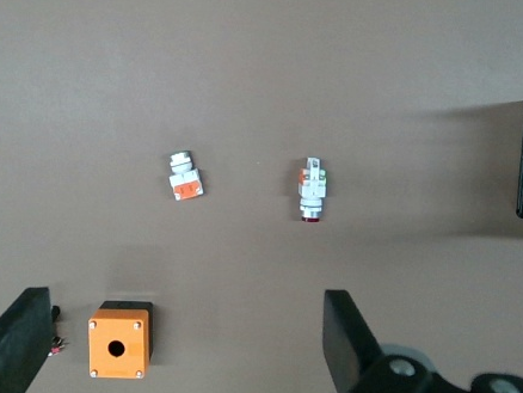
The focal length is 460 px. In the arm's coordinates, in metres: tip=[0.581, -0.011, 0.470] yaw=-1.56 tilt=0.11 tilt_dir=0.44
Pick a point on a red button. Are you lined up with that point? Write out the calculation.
Red button: at (312, 190)
Going straight down, the gripper lands at: (226, 190)
Offset right in the picture: about 0.111 m
Offset up in the picture: about 0.003 m
Picture right, in the arm's axes = (cos(yaw), sin(yaw)) = (cos(-1.56), sin(-1.56)) = (0.011, -1.000)
Picture up, in the arm's axes = (-sin(yaw), cos(yaw)) = (1.000, 0.011)
Move = offset right * picture right + offset up * picture up = 0.111 * (0.011, -1.000) + 0.003 * (1.000, 0.011) = (0.004, -0.111) m
New position = tip + move = (0.581, -0.011) + (0.004, -0.111) = (0.585, -0.122) m
Length of the move = sqrt(0.004^2 + (-0.111)^2) = 0.111 m
Lined up (within 0.02 m)? 0.111 >= 0.02, so no
